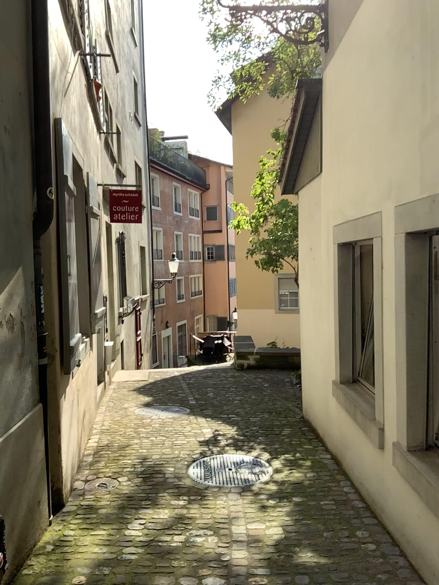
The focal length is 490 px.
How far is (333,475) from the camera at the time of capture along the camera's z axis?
154 inches

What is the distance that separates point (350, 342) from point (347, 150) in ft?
5.27

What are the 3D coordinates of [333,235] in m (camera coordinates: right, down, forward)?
(0.94, -0.46, 4.03)

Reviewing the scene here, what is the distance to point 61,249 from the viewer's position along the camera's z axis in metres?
3.41

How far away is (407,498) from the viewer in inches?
102

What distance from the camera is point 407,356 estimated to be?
258 cm

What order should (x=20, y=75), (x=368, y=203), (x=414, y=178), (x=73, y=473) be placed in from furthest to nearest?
(x=73, y=473)
(x=368, y=203)
(x=20, y=75)
(x=414, y=178)

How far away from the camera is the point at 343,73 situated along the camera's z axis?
3797 millimetres

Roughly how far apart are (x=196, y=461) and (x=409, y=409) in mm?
2307

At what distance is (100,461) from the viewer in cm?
440

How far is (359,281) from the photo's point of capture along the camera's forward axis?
4109mm

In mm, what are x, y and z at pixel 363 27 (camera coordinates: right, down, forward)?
(931, -1714, 3174)

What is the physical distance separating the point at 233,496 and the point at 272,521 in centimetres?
51

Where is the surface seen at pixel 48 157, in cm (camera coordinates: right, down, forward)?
(-108, -84, 307)

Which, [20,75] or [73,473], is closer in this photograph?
[20,75]

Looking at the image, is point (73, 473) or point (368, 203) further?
point (73, 473)

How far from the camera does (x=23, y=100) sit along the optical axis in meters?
2.83

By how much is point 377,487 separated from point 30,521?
6.94ft

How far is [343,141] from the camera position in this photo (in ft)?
12.3

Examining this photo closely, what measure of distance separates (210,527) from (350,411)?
4.53 ft

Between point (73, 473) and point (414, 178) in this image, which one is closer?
point (414, 178)

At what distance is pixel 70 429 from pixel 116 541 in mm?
1279

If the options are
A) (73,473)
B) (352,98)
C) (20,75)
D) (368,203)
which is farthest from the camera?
(73,473)
